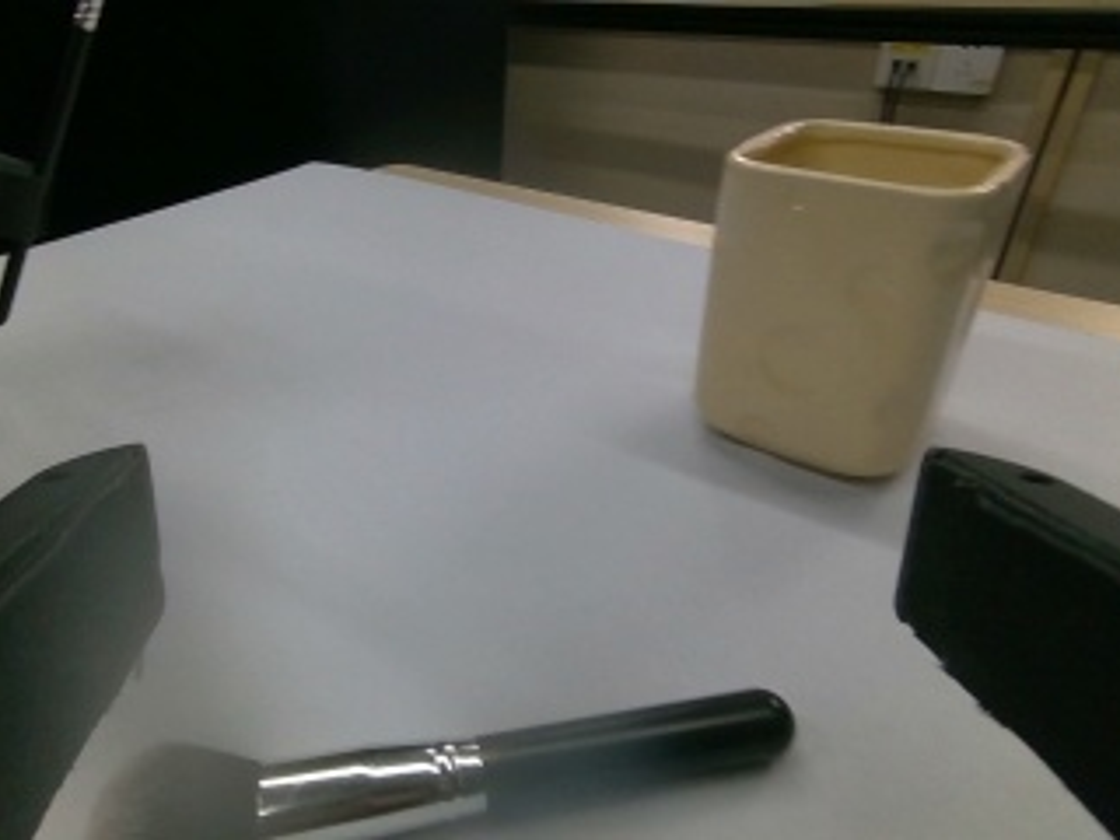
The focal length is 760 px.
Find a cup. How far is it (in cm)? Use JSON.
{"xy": [862, 208], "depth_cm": 22.8}
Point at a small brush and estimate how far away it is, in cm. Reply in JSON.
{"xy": [194, 792], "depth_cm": 18.8}
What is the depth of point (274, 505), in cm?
28.3
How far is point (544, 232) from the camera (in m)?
0.515
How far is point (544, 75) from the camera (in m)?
1.686
